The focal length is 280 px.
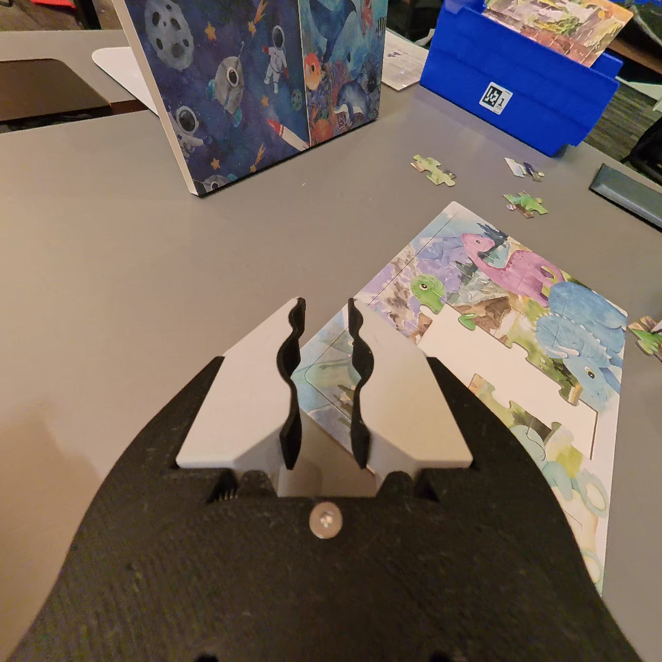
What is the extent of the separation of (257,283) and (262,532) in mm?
178

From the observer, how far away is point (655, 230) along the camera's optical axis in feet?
1.347

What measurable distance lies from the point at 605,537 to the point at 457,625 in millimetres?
214

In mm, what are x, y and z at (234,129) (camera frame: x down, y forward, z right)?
(-169, 233, -81)

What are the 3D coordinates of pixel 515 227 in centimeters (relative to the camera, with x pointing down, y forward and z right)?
(-12.2, 32.7, 21.8)

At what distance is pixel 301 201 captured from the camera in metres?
0.265

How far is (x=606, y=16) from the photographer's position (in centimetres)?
48.6

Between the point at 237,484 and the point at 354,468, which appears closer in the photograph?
the point at 237,484

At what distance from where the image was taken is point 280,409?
7.6cm

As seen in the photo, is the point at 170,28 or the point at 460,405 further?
the point at 170,28

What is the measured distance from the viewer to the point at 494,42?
1.342ft

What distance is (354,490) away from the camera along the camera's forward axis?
0.151 meters

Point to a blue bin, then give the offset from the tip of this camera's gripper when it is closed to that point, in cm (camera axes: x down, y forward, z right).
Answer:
[519, 71], offset (-37.3, 26.3, 28.2)

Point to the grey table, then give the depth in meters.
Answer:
(143, 250), 0.198 meters

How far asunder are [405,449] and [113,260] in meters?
0.219

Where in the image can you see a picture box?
(250, 89)

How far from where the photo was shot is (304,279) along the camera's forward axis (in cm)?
21.8

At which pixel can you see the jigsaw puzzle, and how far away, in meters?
(483, 351), 0.221 meters

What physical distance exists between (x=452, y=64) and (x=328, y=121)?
0.316 meters

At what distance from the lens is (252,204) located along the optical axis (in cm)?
24.7

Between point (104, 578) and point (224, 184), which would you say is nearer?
point (104, 578)
